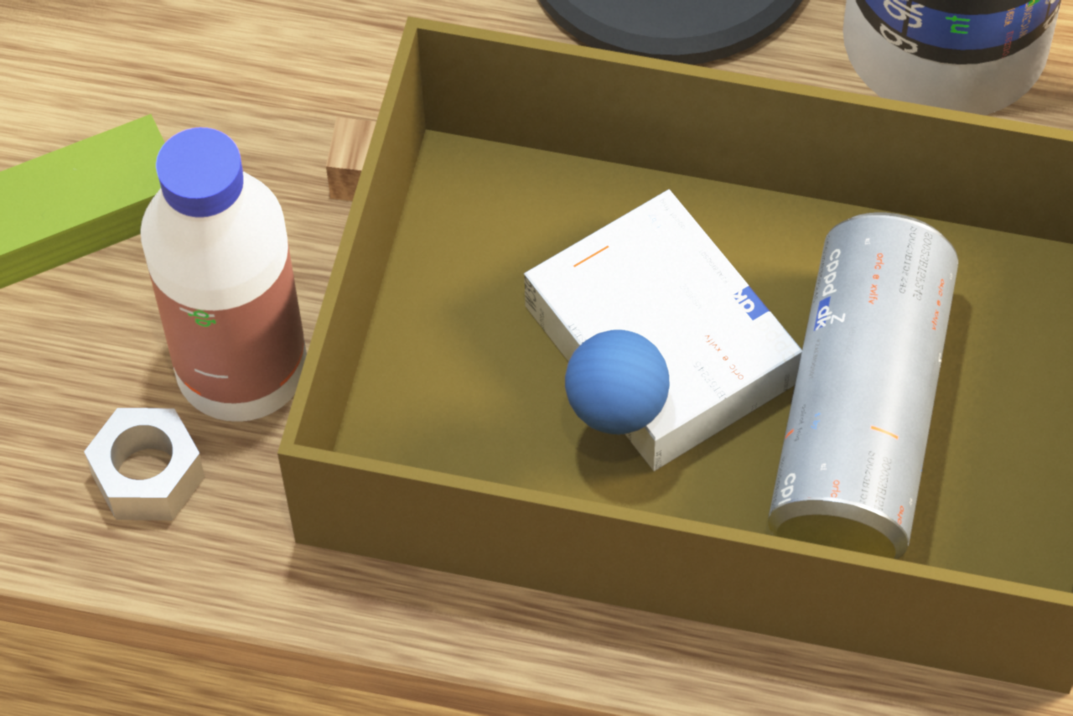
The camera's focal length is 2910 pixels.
Operator: What's the distance to the nut at pixel x=132, y=439 from the camera position? Tell me briefly.
Robot: The camera is 1135 mm from the nut at pixel x=132, y=439.
Operator: What's the distance to the surface at x=558, y=409 from the camera position? Tell me briefly.
Robot: The camera is 1148 mm from the surface at x=558, y=409.
Operator: What's the distance to the surface at x=754, y=78 from the camera position? Tell me briefly.
Robot: The camera is 1137 mm from the surface at x=754, y=78.
